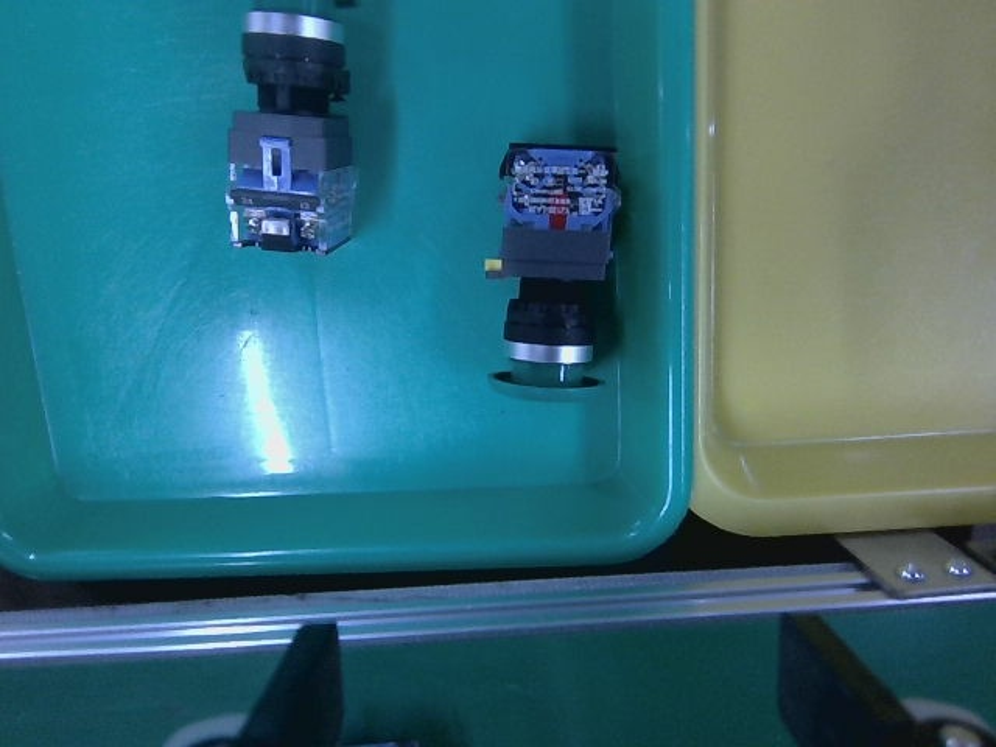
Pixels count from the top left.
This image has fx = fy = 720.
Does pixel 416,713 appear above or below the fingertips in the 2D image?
below
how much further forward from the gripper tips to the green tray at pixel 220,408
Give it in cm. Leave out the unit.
10.6
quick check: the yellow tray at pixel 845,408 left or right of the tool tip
right
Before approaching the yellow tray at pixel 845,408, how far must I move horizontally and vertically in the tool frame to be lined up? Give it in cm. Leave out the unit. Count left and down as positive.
(-11.4, -3.3)
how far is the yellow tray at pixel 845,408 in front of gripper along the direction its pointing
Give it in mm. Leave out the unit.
111
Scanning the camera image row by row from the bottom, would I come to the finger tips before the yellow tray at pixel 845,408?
yes
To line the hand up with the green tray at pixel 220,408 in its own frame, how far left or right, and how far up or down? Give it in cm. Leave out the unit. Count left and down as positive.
(11.4, -3.4)
